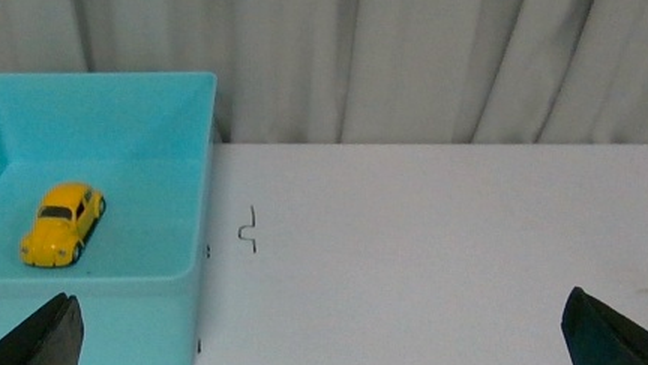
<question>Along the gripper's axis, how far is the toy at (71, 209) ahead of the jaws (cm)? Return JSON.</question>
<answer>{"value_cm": 33}</answer>
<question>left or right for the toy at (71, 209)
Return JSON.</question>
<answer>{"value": "left"}</answer>
